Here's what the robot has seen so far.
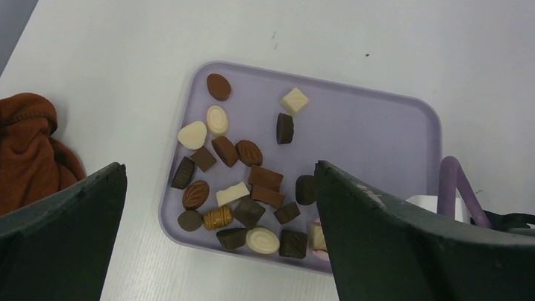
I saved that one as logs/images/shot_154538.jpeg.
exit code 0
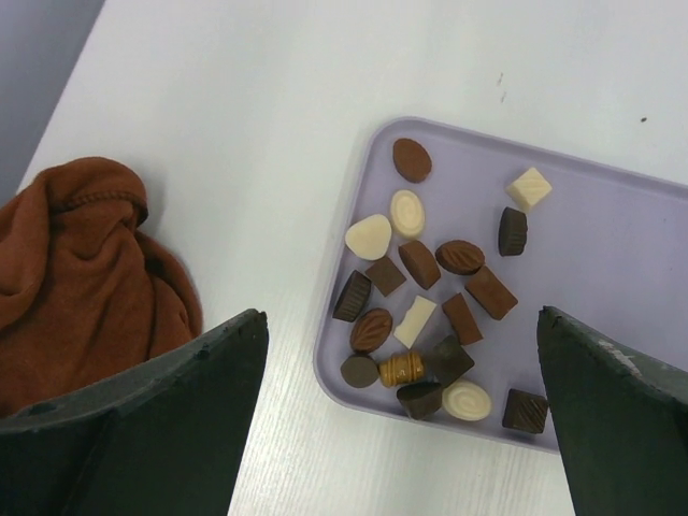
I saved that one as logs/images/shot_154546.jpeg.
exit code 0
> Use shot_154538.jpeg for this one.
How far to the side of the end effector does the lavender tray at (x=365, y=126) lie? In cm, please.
Right by 17.6cm.
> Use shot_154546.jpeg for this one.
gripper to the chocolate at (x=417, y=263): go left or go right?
Right.
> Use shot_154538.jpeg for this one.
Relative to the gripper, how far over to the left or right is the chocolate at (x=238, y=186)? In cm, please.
Right by 1.8cm.
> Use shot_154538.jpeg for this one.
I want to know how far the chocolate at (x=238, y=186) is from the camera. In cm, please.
34.7cm.
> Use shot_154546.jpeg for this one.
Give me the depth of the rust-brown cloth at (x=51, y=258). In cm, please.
26.9cm.
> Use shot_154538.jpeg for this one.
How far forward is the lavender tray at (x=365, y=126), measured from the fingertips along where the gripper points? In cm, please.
16.8cm.
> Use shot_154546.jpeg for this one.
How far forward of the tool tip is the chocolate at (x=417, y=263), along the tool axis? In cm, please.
12.4cm.
